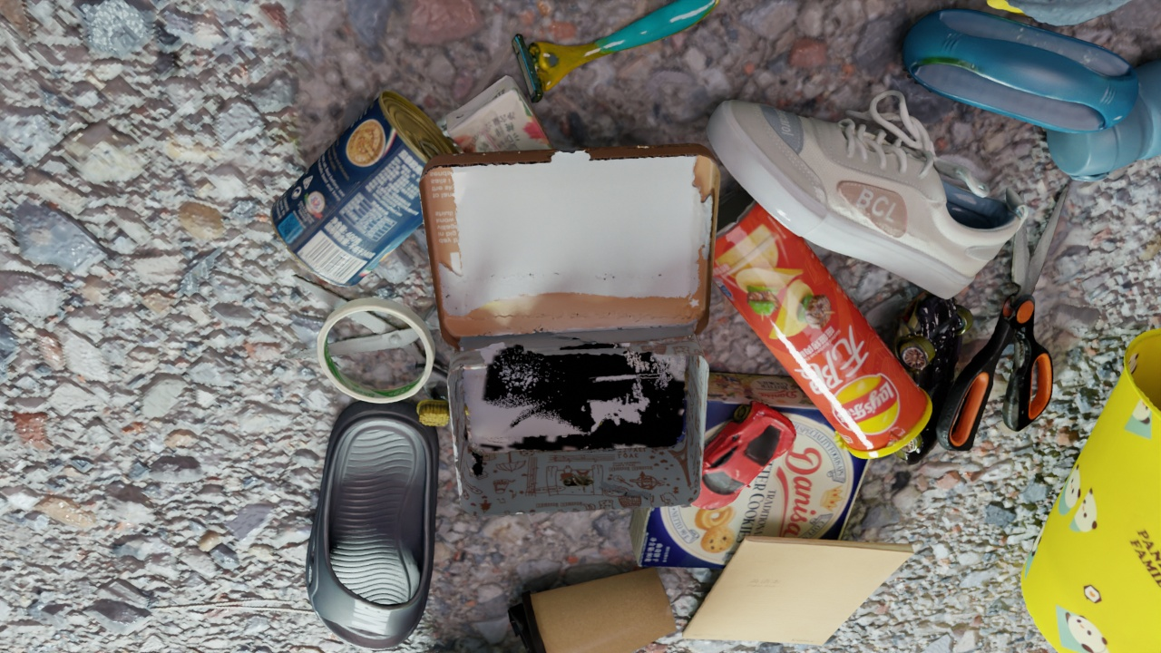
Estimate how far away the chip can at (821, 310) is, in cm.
60.2
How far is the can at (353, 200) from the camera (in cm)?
53.9
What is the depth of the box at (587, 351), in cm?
55.8
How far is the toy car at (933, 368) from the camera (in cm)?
67.4
